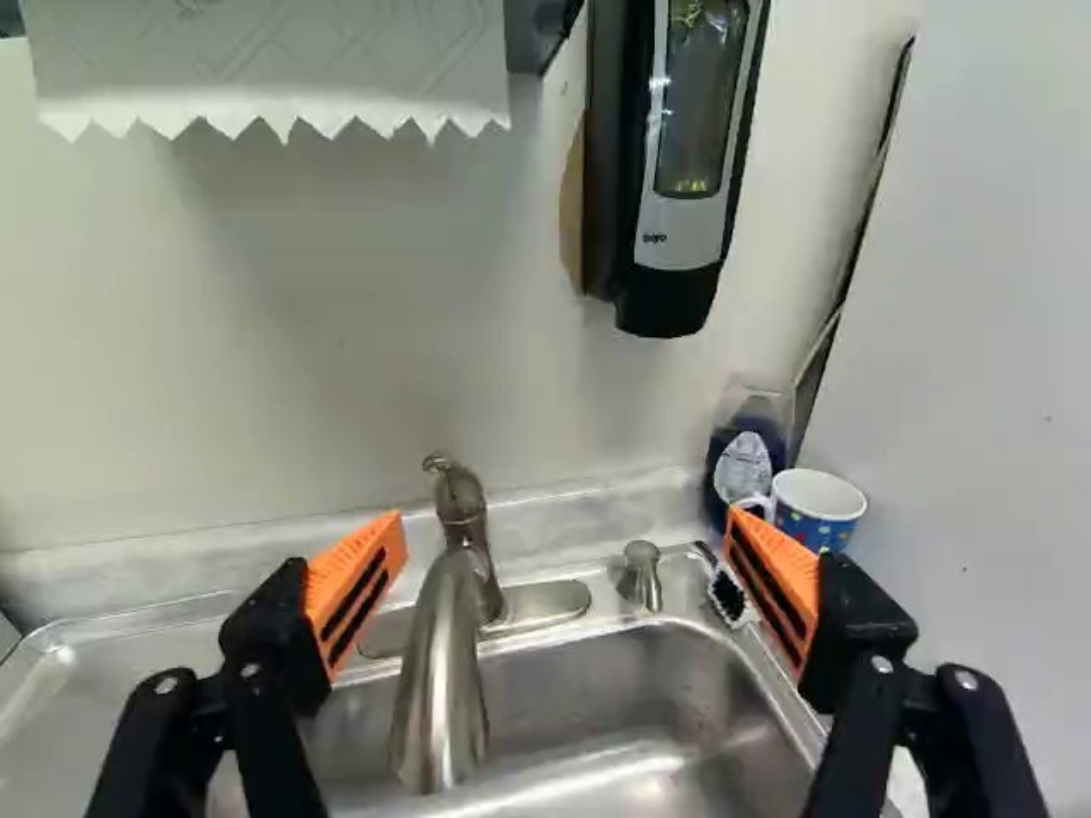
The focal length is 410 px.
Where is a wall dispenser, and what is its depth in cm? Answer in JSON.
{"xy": [672, 63], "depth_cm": 27.8}
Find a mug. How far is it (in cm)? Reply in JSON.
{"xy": [815, 506], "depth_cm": 43.5}
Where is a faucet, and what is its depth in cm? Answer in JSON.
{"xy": [440, 720], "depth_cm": 20.5}
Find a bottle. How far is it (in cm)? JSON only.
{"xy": [752, 425], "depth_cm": 48.4}
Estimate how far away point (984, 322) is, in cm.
31.3
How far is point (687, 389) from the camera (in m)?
0.522
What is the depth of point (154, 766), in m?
0.081
